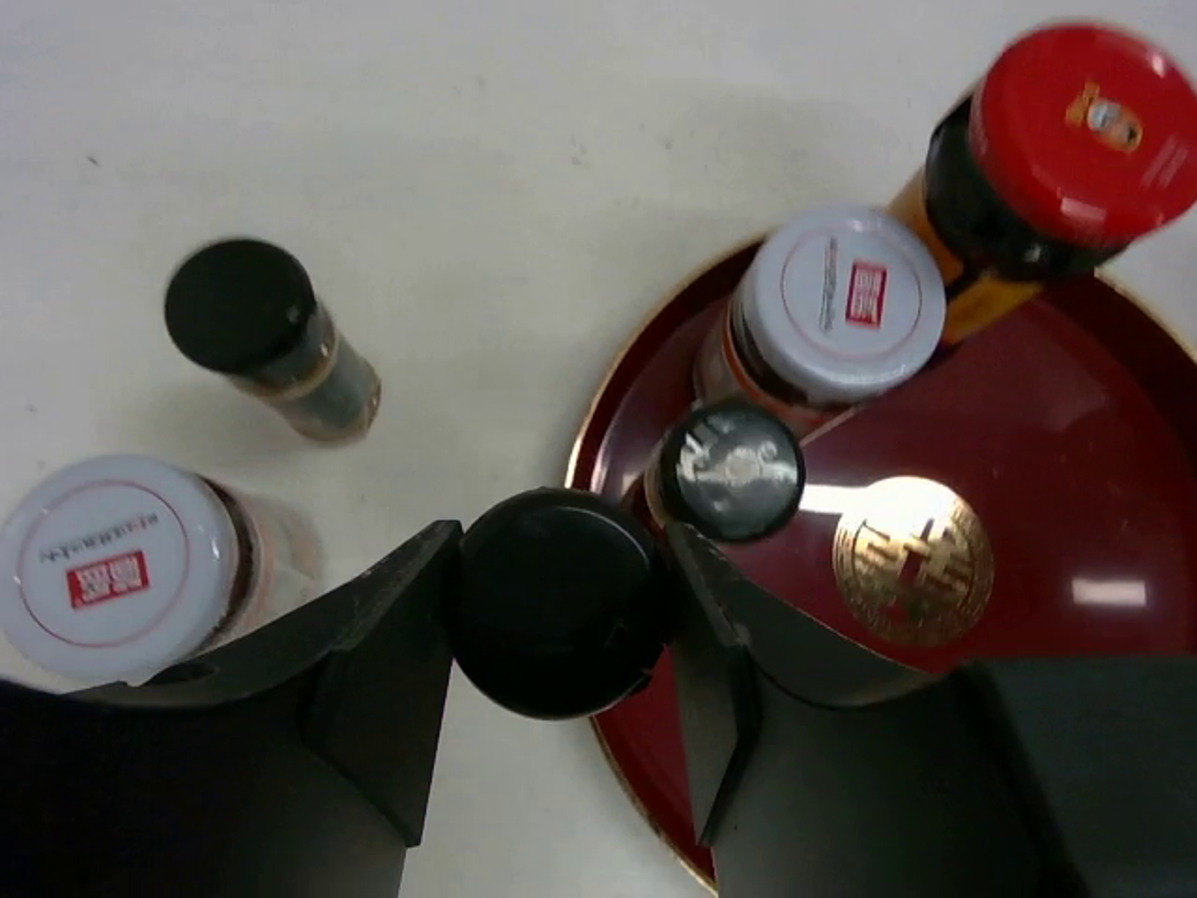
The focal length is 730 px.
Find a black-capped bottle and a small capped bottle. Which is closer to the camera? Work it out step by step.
Black-capped bottle: at (558, 627), depth ≈ 12.7 cm
Small capped bottle: at (734, 470), depth ≈ 19.9 cm
Comparison: 12.7 < 19.9
Answer: black-capped bottle
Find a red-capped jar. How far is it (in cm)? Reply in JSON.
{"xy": [1085, 131], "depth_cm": 19.4}
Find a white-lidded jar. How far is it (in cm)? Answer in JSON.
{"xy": [116, 552], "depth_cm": 19.7}
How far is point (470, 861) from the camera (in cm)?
27.4
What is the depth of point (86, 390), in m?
0.30
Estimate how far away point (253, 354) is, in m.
0.20
